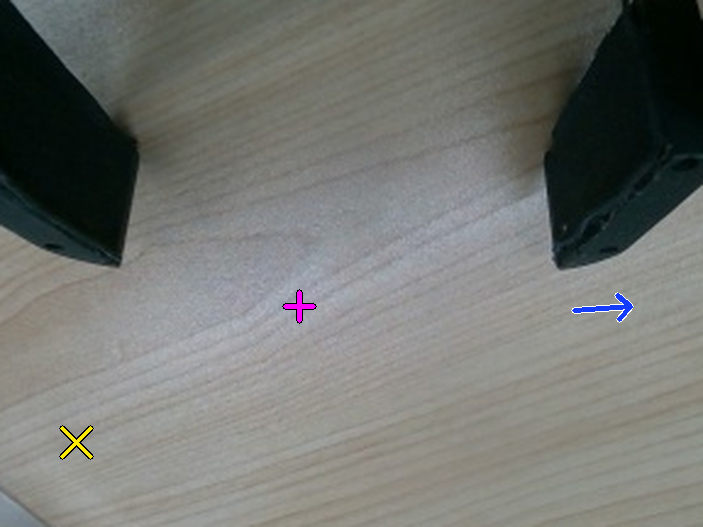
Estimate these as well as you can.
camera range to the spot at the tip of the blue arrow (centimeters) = 11.4
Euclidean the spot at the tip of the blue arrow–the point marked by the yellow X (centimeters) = 14.4
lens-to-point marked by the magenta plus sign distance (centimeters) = 12.0
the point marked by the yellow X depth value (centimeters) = 14.5
